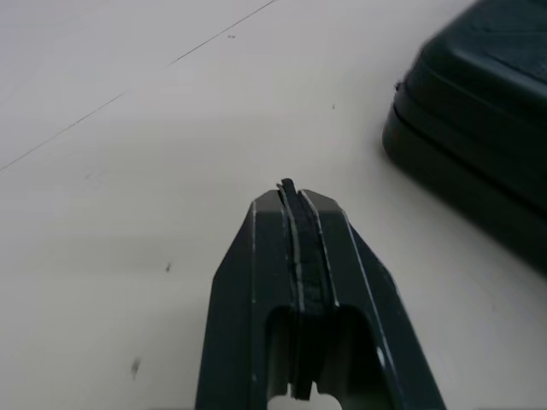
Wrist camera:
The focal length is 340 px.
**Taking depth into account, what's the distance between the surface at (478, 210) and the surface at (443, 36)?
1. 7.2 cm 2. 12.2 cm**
1

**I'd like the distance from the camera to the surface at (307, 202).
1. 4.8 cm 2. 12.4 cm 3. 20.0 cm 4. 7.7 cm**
4

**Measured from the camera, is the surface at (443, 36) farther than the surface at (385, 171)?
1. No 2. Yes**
1

